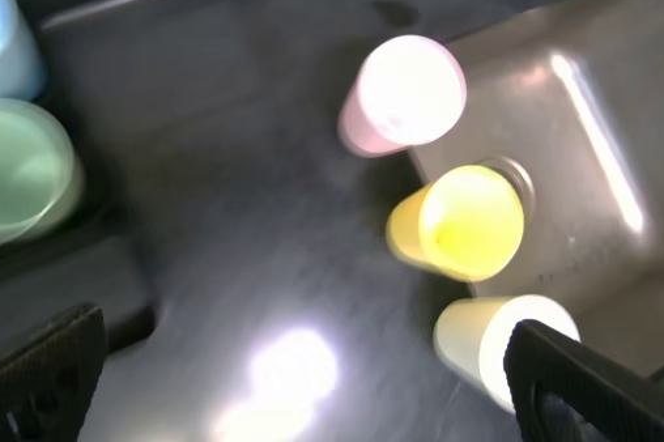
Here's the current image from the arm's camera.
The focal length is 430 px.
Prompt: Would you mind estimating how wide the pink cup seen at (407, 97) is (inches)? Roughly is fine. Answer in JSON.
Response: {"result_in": 4}

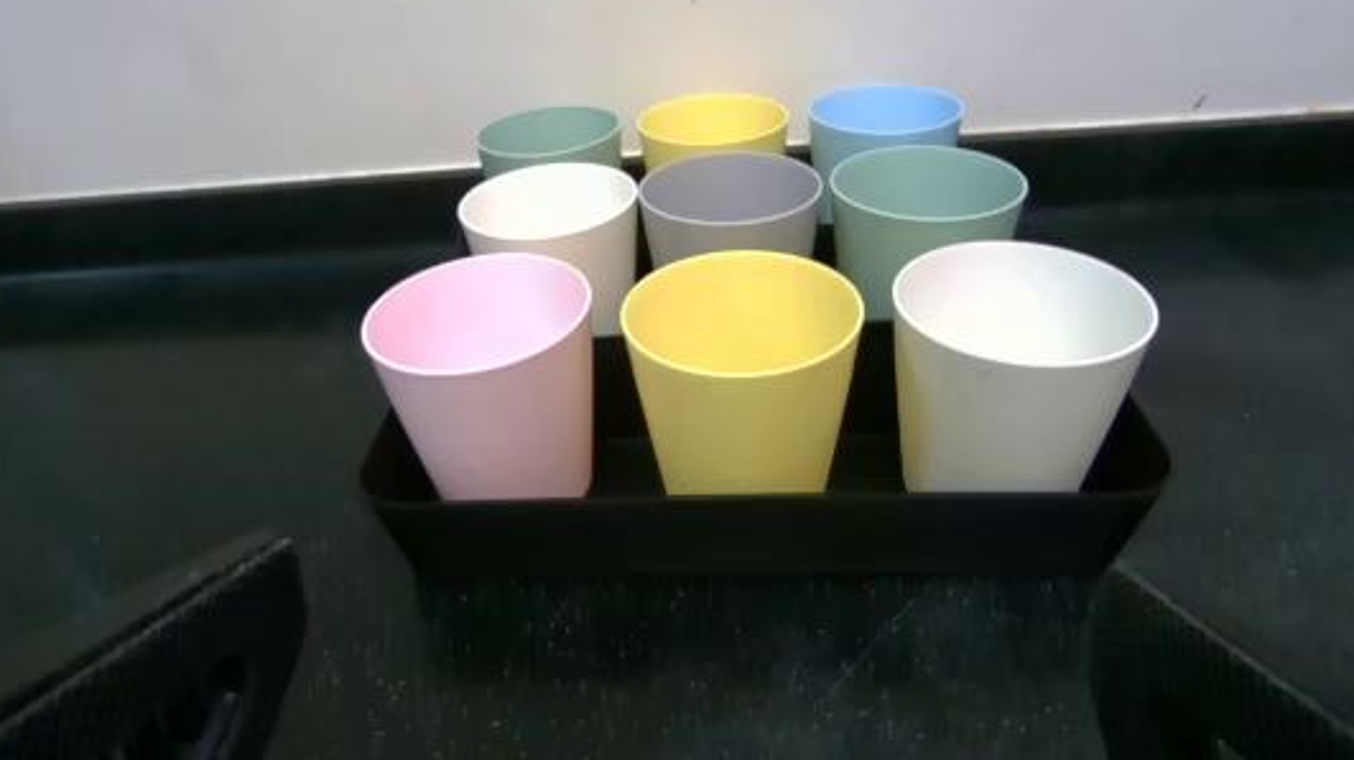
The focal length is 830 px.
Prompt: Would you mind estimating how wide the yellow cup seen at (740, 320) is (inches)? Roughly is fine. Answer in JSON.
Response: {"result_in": 3}

